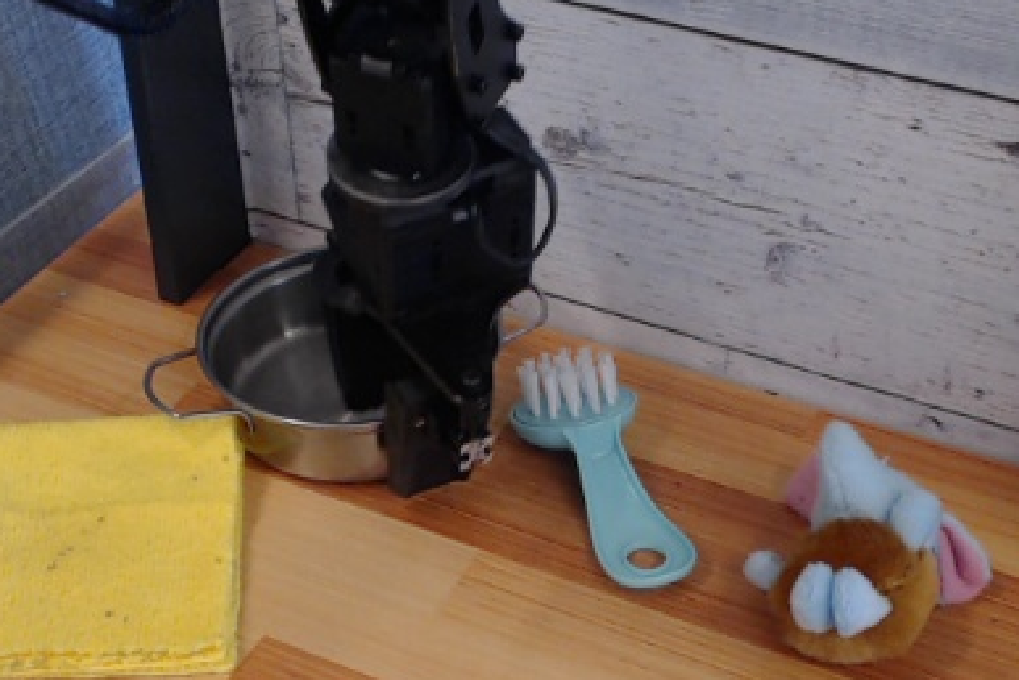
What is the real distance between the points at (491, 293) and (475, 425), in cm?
4.1
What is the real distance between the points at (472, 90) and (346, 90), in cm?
3.2
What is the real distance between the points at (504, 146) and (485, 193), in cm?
1.4
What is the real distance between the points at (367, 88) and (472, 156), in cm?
3.8
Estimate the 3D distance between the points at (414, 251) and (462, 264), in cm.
1.7
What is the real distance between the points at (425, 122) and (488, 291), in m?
0.07
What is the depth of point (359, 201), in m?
0.42
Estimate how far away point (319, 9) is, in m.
0.40
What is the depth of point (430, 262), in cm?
44.2
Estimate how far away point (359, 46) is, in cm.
39.7
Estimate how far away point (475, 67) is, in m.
0.40
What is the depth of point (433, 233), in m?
0.43
